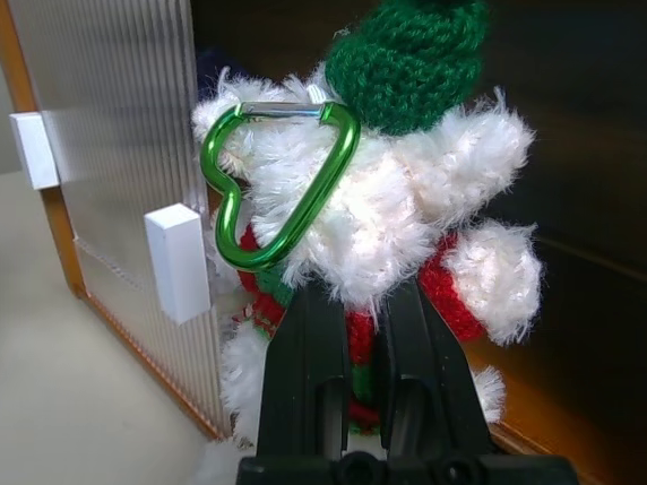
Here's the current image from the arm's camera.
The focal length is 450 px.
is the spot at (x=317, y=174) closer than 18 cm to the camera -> Yes.
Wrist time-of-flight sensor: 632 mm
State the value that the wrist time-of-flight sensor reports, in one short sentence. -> The wrist time-of-flight sensor reports 632 mm.
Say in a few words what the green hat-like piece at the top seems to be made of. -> Knitted or crocheted yarn.
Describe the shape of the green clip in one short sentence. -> The green clip is shaped roughly like a heart.
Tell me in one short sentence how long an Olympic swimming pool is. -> An Olympic swimming pool is 50 meters long.
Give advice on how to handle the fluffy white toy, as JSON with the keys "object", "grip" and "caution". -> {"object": "fluffy white toy", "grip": "gentle hold around the body", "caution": "avoid snagging or pulling the loose fibers"}
